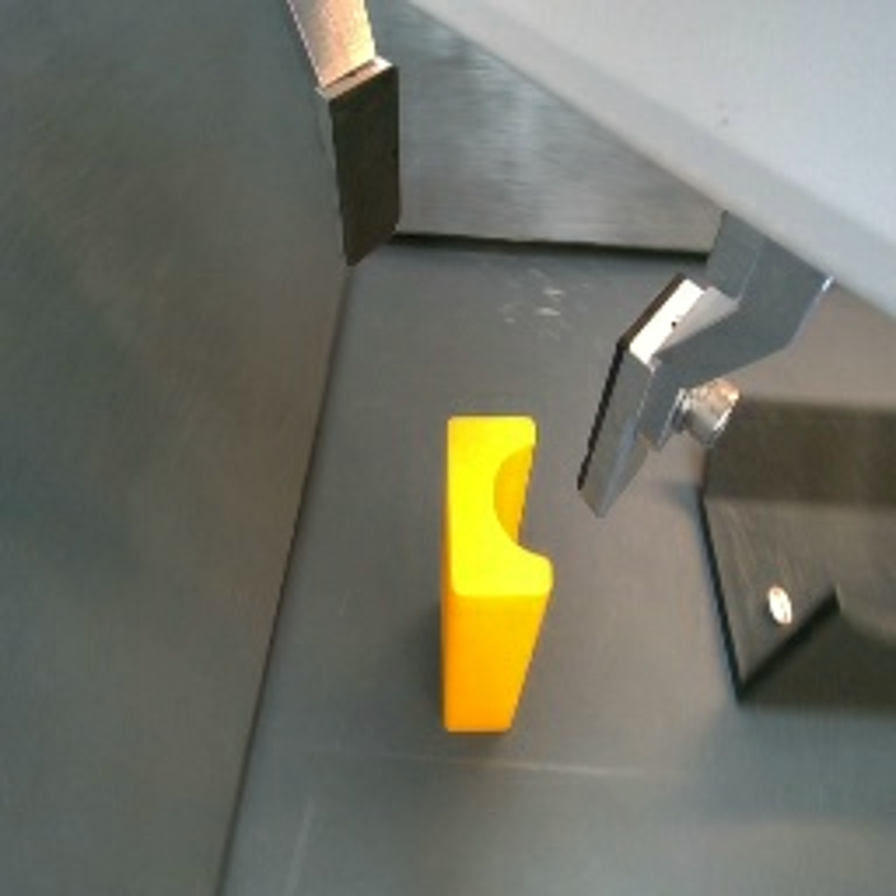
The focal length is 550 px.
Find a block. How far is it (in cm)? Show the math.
Location: (495, 593)
Opposite edges: (442, 574), (551, 574)
Size in pixels = 551 − 442 = 109 px
Real size ≈ 3.1 cm
Depth = focal length × real size / size in pixels = 550 × 3.1 / 109 = 15.6 cm
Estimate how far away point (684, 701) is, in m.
0.239
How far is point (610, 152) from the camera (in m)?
0.358
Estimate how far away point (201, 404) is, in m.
0.245
